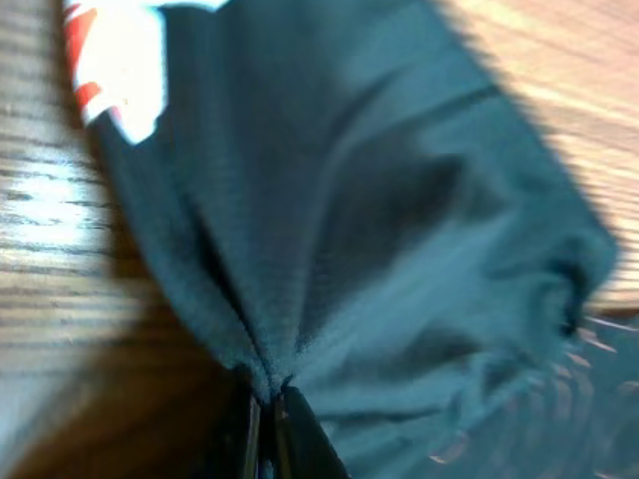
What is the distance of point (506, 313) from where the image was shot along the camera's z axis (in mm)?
188

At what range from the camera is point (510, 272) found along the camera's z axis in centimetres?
18.5

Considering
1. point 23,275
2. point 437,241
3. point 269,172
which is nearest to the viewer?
point 23,275

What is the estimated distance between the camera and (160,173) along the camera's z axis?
109 millimetres

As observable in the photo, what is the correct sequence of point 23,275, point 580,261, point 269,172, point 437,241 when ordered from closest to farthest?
point 23,275, point 269,172, point 437,241, point 580,261

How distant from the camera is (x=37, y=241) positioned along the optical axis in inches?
3.93

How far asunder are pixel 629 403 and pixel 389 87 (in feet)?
0.677

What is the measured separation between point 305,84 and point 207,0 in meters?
0.032

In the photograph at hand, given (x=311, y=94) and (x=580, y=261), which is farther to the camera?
(x=580, y=261)

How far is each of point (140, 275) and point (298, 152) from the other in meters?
0.051

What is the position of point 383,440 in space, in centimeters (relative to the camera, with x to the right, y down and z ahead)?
(2.1, 6.6, 16.6)

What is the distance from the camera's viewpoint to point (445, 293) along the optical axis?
6.63 inches

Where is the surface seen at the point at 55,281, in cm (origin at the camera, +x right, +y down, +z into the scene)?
(-5.8, 0.9, 10.3)

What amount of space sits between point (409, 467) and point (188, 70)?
0.486 ft

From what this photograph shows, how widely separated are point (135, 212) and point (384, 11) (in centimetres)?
8.6

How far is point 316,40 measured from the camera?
0.125 m

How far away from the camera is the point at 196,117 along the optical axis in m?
0.111

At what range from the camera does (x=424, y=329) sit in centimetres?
16.7

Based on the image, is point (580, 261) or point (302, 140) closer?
point (302, 140)

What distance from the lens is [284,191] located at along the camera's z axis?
0.129m

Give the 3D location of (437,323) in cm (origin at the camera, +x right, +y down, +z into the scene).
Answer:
(3.9, 2.8, 17.0)

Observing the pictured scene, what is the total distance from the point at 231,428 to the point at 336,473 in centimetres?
1.8

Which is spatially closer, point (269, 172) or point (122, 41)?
point (122, 41)
